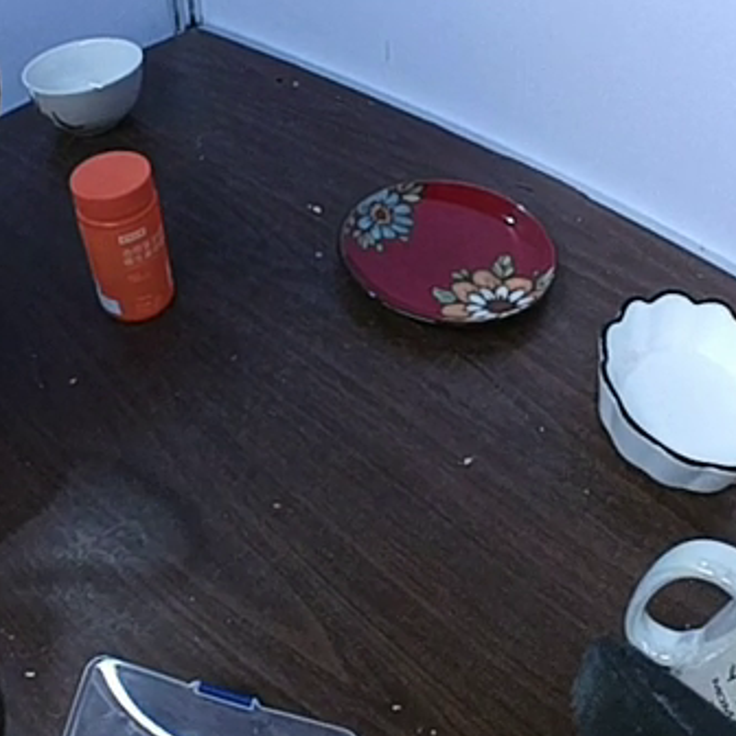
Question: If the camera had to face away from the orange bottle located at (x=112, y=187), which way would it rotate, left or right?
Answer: right

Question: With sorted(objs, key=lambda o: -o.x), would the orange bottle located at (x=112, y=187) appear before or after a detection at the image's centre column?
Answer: after

